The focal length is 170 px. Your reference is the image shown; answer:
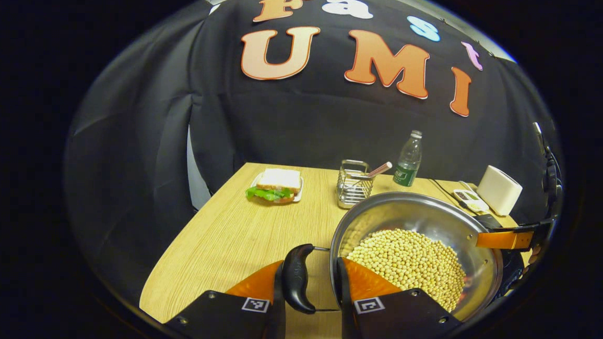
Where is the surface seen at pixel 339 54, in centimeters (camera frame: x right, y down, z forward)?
(13.1, -49.6, 47.3)

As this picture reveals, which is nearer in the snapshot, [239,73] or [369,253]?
[369,253]

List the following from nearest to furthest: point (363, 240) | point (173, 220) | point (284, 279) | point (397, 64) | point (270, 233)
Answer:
point (284, 279)
point (363, 240)
point (270, 233)
point (397, 64)
point (173, 220)

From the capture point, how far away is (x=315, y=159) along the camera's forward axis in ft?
2.274

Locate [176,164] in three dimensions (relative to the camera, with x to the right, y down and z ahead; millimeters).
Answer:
(-513, -34, 545)

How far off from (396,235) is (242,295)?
0.240m

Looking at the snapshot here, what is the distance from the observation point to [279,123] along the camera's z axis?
2.088 ft

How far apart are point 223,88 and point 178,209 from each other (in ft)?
2.089

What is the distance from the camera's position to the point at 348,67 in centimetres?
49.6

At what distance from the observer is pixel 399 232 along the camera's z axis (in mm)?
219

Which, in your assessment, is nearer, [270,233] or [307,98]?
[270,233]

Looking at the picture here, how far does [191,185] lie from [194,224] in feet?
1.622

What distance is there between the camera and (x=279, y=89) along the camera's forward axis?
1.864ft

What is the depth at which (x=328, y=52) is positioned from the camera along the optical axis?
474 millimetres

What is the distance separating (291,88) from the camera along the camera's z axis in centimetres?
56.2

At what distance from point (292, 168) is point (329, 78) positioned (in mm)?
409

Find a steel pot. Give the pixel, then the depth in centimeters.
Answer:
[410,215], 22.1 centimeters

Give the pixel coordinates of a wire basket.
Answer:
(353,183)

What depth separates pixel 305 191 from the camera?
454mm

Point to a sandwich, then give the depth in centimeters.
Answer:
[275, 189], 38.3 centimeters
